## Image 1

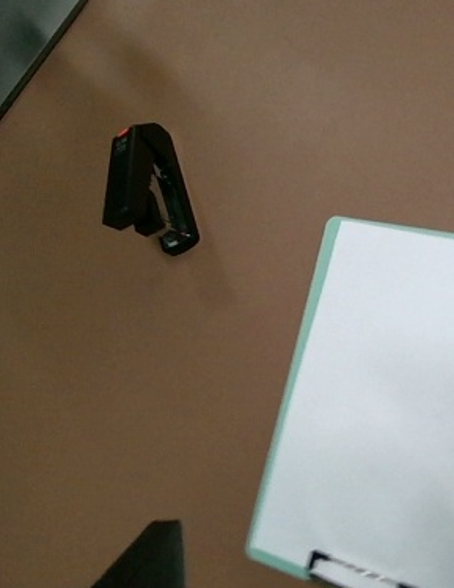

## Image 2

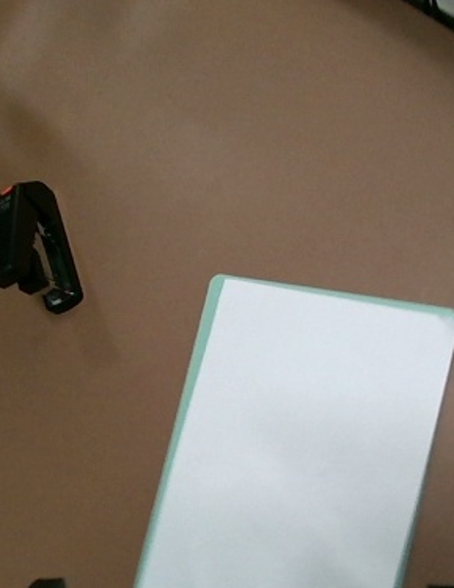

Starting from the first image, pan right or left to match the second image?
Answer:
right
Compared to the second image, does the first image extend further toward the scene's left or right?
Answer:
left
